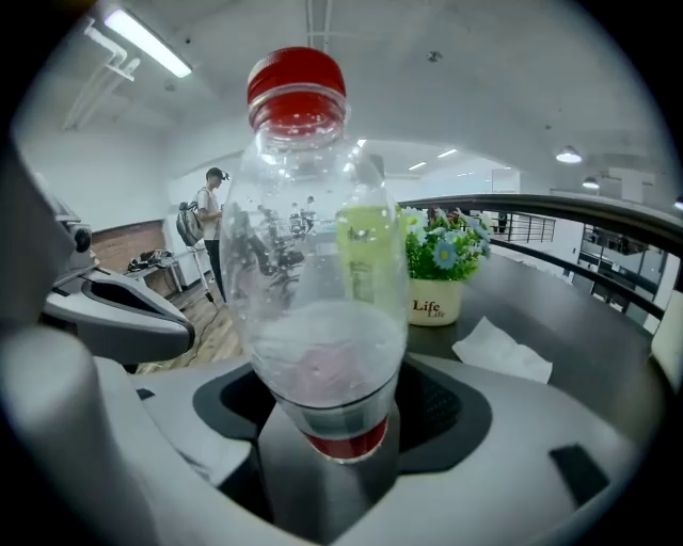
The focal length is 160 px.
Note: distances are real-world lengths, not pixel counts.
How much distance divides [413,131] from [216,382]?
3056 mm

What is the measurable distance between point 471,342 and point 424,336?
2.24 inches

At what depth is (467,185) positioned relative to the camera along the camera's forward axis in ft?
11.429

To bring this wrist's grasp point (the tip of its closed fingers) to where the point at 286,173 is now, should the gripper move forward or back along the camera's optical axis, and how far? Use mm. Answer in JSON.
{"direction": "back", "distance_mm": 53}

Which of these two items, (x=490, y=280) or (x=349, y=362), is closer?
(x=349, y=362)

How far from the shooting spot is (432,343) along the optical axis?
16.3 cm

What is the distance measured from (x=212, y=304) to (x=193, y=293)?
79.6cm

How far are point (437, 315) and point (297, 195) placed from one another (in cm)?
22.1

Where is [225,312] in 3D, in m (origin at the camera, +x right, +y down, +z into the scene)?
(-1.297, 0.472, 1.596)

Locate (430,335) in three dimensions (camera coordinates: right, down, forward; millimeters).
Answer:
(113, 79, 177)

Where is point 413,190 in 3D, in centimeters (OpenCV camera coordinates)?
(232.5, -255.7, 450.0)

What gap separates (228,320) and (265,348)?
6.082ft

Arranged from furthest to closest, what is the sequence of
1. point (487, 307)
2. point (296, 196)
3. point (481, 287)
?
point (481, 287)
point (487, 307)
point (296, 196)

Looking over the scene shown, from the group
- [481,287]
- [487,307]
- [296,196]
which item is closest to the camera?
[296,196]

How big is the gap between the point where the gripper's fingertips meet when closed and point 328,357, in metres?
0.050

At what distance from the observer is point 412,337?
0.181 m

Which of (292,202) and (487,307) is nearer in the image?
(292,202)

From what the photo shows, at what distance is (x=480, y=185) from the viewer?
10.413 feet

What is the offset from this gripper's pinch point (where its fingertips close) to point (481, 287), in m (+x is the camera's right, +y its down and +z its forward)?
(0.282, -0.023, 0.146)

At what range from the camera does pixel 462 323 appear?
0.181 metres

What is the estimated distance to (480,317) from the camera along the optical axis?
18.3 cm

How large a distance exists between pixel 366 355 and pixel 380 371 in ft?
0.040

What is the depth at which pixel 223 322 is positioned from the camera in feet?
4.701

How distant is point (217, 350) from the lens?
3.515ft

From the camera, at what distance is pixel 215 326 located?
1.356m
